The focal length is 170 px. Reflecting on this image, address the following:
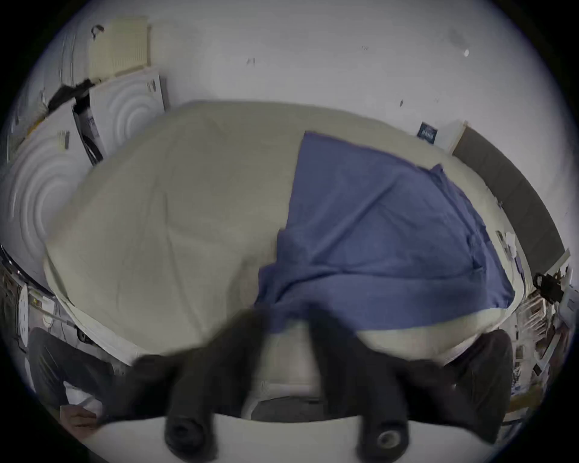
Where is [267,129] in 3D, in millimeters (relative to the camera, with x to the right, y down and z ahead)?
(-67, -303, 444)

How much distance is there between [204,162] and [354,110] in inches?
40.10

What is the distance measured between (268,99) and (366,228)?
3.436ft

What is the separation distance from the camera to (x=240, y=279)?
182 millimetres

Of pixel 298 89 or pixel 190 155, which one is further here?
pixel 298 89

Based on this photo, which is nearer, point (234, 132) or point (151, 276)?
point (151, 276)

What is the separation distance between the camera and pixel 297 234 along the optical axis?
0.731ft

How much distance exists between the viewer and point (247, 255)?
20.1cm

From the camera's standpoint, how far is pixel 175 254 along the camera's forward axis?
0.187m

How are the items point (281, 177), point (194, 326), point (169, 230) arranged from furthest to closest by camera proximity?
point (281, 177) → point (169, 230) → point (194, 326)

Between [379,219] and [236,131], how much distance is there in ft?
1.431

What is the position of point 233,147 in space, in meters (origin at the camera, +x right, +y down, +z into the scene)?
(-0.131, -0.197, 0.354)

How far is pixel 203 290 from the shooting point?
0.169 meters

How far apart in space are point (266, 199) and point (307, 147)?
0.654ft

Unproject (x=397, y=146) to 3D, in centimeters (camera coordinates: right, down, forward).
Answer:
(42.9, -34.1, 54.1)

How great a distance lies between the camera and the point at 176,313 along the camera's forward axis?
0.149 meters

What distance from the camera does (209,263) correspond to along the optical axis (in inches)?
7.38

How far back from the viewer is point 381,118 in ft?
2.862

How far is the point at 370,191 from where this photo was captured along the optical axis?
28.4 centimetres

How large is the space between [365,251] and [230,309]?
0.182 meters

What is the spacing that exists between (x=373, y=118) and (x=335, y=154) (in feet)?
2.953

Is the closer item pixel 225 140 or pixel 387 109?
pixel 225 140

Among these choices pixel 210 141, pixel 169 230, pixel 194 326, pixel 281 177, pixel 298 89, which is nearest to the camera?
pixel 194 326
